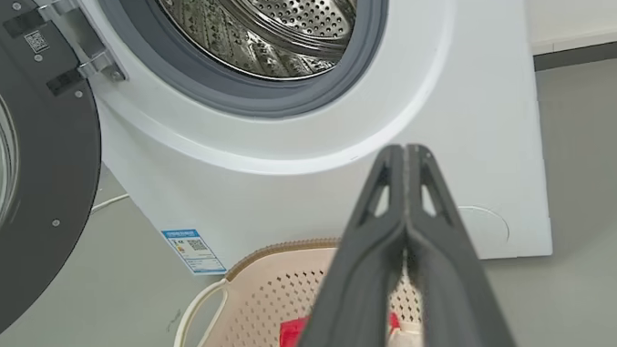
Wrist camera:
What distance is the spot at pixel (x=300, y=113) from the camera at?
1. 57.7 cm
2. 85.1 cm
1.
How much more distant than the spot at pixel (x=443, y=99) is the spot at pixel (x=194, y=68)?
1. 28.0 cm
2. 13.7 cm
2.
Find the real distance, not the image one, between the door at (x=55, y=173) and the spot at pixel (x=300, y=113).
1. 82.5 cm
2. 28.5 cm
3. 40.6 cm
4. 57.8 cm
2.
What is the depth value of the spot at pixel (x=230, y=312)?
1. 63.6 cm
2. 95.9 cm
1.
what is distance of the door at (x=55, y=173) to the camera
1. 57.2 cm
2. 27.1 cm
1.
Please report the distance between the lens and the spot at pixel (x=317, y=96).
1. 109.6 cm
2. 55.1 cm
2.
